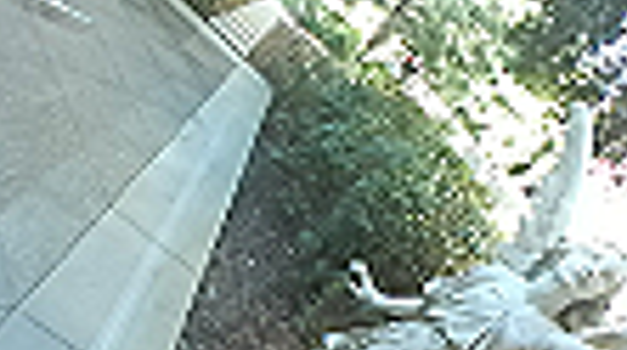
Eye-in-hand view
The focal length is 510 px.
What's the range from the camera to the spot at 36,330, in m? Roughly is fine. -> approx. 1.51 m
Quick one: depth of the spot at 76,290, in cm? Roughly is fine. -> approx. 171 cm
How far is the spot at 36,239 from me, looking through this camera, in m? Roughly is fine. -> approx. 1.73 m
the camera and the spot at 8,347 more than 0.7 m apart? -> yes
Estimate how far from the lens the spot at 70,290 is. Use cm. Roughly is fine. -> approx. 169 cm
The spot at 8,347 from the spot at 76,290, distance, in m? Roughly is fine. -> approx. 0.32 m
